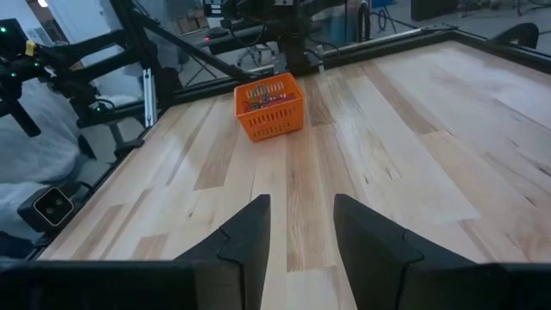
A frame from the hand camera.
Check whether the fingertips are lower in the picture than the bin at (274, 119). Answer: yes
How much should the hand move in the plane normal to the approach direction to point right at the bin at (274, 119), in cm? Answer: left: 1.7cm and down: 4.3cm
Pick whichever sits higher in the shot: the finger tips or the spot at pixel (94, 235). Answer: the finger tips
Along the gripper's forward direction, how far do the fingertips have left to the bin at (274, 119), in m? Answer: 0.333m
